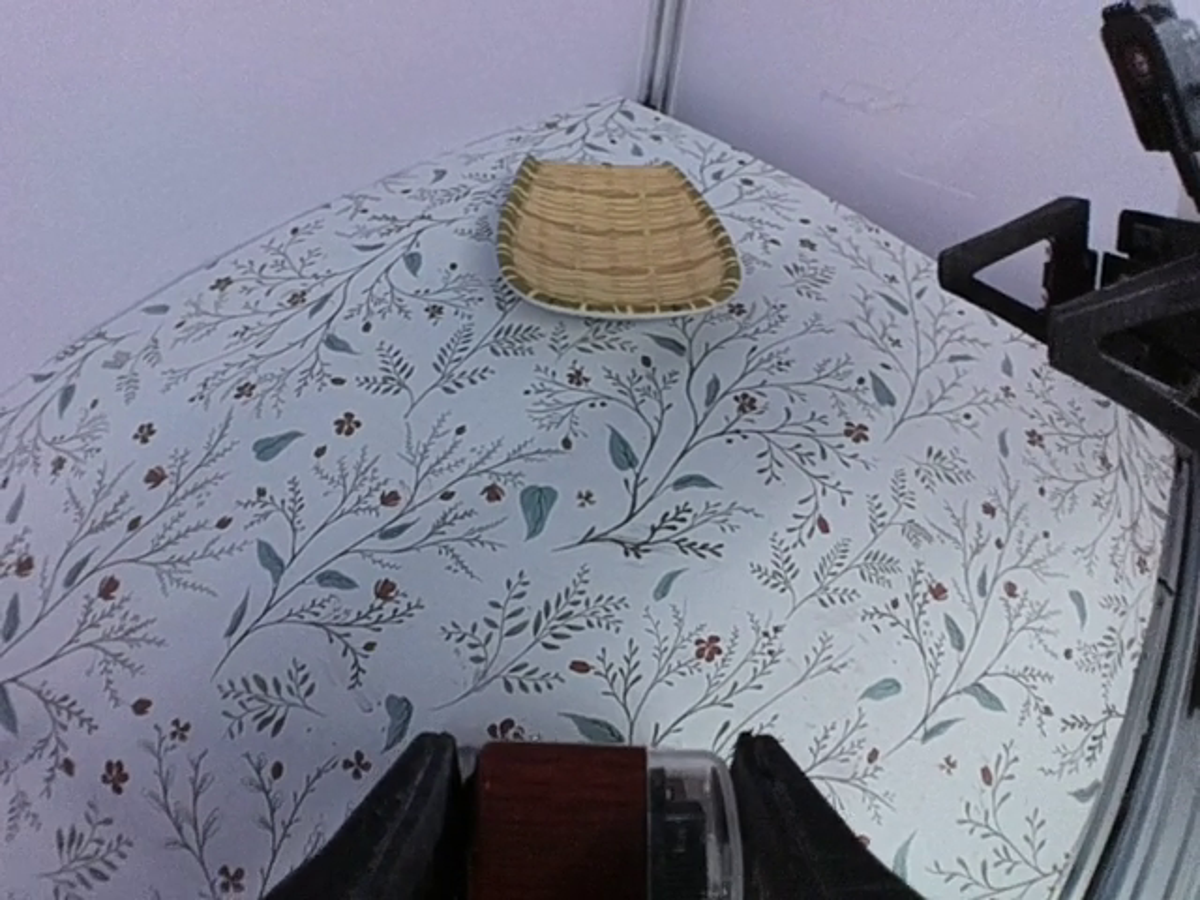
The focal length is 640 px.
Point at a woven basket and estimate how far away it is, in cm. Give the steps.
Location: (623, 242)
Edges: (499, 235), (731, 245)
Apparent size = sqrt((731 - 499)^2 + (245 - 235)^2) = 232 px
Real size ≈ 16.6 cm
Depth = focal length * real size / apparent size = 640 * 16.6 / 232 = 45.8 cm
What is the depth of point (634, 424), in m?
0.38
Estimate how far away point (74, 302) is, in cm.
36.4
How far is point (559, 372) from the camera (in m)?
0.40
